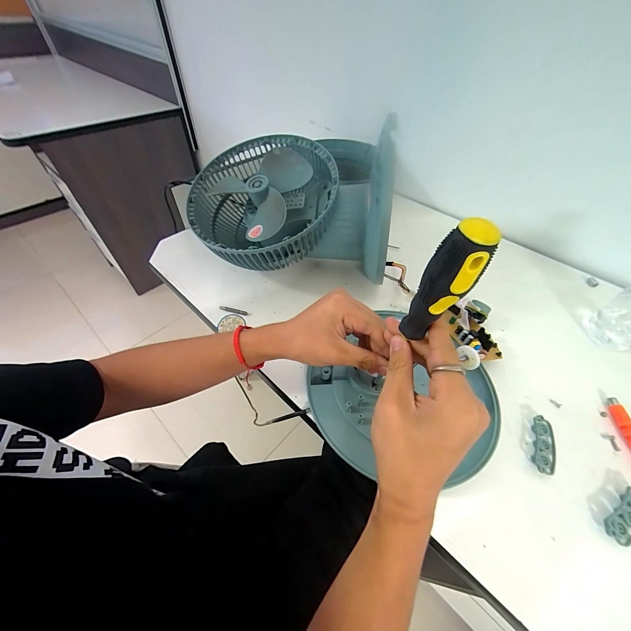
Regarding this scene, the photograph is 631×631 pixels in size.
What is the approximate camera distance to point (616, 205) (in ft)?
1.55

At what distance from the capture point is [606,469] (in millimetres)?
320

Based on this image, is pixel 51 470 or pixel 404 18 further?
pixel 404 18

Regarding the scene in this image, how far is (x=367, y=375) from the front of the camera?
0.35 meters

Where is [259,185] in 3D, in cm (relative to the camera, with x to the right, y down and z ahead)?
(-9.0, -21.0, 44.2)

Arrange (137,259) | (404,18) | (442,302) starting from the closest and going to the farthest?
(442,302) < (404,18) < (137,259)

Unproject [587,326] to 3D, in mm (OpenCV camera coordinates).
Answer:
(454, 18, 457)

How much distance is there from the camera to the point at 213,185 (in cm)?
50.8

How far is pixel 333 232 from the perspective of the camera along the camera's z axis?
0.45m

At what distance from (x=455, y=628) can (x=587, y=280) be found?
0.95m

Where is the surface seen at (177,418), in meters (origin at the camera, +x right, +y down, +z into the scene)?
(-0.545, 0.405, 1.077)

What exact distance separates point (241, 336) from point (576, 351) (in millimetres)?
505

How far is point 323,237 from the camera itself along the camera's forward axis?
463 mm

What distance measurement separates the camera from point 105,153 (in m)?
1.01

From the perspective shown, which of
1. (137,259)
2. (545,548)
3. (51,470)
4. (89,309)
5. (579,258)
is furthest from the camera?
(89,309)

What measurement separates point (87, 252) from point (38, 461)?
1715 mm

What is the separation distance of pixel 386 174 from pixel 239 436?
1.05 meters

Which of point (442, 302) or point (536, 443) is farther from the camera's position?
point (536, 443)

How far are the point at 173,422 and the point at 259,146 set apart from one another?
1019mm

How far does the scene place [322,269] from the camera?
1.811 ft

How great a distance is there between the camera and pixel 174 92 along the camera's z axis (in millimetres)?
1100

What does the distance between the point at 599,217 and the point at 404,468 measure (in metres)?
0.61
